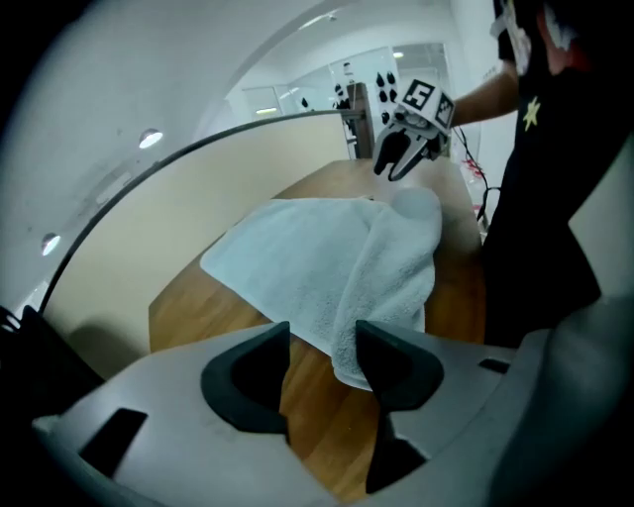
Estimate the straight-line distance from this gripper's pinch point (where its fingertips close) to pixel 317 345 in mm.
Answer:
62

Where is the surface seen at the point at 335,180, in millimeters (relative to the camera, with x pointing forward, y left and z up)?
(501, -53, 253)

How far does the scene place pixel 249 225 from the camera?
0.399 meters

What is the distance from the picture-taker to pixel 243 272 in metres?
0.263

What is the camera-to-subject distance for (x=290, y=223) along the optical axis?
343 millimetres

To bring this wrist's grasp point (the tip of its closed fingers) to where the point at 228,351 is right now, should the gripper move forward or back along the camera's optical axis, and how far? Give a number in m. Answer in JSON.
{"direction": "back", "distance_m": 0.059}

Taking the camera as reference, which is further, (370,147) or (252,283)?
(370,147)

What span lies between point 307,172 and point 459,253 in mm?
643

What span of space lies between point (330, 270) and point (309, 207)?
22.3 centimetres

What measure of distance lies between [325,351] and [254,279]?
0.167m

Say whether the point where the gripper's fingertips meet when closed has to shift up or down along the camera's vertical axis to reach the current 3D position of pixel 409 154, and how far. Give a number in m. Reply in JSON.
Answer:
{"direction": "up", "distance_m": 0.228}

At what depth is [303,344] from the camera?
15.3cm

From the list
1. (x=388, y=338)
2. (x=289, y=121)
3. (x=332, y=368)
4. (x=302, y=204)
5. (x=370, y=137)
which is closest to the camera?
(x=388, y=338)

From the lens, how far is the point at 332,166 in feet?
2.165

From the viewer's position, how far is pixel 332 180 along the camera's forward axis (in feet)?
1.664

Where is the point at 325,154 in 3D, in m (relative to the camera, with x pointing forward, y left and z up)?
(0.691, -0.026, 0.498)

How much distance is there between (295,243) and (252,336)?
22.6 cm

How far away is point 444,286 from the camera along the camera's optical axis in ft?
0.503

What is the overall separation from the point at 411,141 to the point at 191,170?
526 mm

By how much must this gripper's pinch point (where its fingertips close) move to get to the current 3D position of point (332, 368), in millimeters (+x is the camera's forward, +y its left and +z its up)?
(18, -4, -65)

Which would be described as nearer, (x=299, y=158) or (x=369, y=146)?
(x=299, y=158)

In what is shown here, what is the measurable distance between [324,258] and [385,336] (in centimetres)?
17.4

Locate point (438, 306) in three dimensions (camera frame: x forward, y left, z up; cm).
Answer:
(14.1, -13.6, -6.3)

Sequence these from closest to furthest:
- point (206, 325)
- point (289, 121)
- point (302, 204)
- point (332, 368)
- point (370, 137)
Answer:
point (332, 368) → point (206, 325) → point (302, 204) → point (289, 121) → point (370, 137)

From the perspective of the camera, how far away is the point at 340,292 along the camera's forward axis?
185mm

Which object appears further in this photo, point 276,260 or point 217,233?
point 217,233

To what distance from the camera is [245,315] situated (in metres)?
0.199
